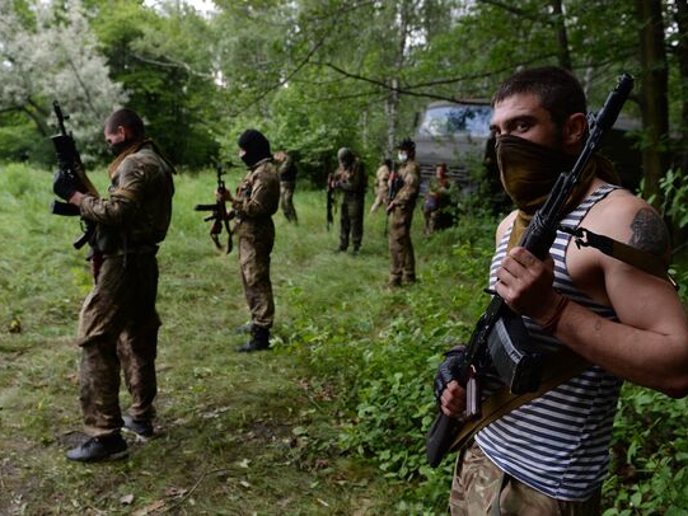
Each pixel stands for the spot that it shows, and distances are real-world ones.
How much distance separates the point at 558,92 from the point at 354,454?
2.66m

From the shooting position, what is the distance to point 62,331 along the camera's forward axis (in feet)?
18.2

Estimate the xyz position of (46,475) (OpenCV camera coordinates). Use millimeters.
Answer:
(-1699, 1245, 3254)

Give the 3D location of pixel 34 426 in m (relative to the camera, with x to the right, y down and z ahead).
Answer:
(-2.06, 1.12, 3.80)

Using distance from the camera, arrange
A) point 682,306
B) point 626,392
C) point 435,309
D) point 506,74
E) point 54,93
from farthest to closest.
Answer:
point 54,93 → point 506,74 → point 435,309 → point 626,392 → point 682,306

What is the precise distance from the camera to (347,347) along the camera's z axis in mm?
4098

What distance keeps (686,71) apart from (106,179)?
11555mm

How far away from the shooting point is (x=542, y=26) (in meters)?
6.80

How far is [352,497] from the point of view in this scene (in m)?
3.09

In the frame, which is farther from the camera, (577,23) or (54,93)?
(54,93)

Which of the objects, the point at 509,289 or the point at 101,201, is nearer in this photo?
the point at 509,289

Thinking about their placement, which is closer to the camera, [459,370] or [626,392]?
[459,370]

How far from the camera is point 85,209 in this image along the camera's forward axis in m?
3.35

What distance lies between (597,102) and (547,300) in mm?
19517

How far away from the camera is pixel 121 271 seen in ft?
11.4

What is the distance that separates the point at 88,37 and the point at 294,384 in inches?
797

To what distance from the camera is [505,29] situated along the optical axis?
6752 mm

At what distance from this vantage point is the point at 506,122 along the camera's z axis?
144 cm

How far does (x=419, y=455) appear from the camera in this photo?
3211 mm

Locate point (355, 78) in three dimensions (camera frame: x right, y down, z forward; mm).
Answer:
(130, -2041, 6469)

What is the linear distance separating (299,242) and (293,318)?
4.09 m

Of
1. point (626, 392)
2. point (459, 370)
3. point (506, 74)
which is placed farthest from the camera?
point (506, 74)

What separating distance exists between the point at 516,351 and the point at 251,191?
4319mm
